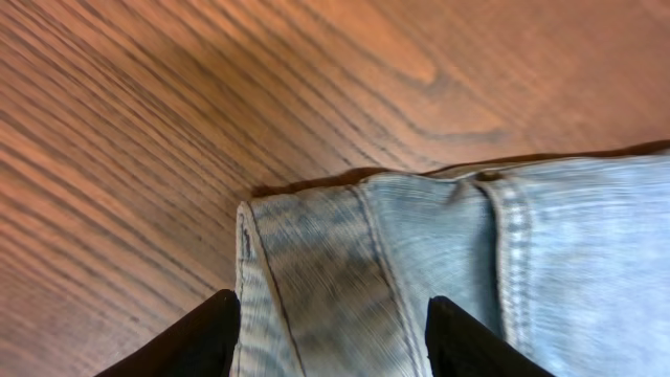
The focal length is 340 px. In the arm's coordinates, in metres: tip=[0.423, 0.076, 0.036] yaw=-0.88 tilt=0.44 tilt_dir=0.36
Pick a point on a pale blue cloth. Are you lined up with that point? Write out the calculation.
Pale blue cloth: at (534, 240)
Spot straight below the gripper: (316, 265)
Error right in the image ≈ 0.102 m
Error up in the image ≈ 0.008 m
Image right, in the arm's axes = (cos(yaw), sin(yaw)) = (cos(-0.88), sin(-0.88)) = (0.637, -0.771)
Image up, in the arm's axes = (-sin(yaw), cos(yaw)) = (0.771, 0.637)
Move = error right × image right + error up × image up = 0.102 × (0.637, -0.771) + 0.008 × (0.771, 0.637) = (0.071, -0.074) m
New position = tip + move = (0.423, 0.076) + (0.071, -0.074) = (0.494, 0.002) m
Distance to move = √(0.071² + (-0.074)²) = 0.103 m
Lined up (within 0.02 m)? 0.103 ≥ 0.02, so no
